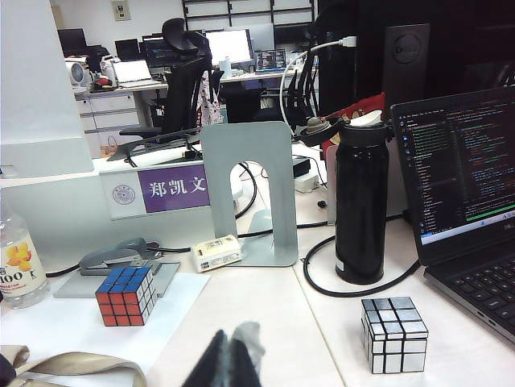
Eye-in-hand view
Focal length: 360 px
The fingertips will meet the beige strap at pixel (70,363) after a gripper-frame move of 22.4 cm to the left, 32.1 cm down and 20.0 cm forward.
The lateral offset of the cube at pixel (125,296) from the gripper fingertips is 17.9 cm to the left.
The along-axis distance from the fingertips to the cube at pixel (125,296) works out to 28.0 cm.
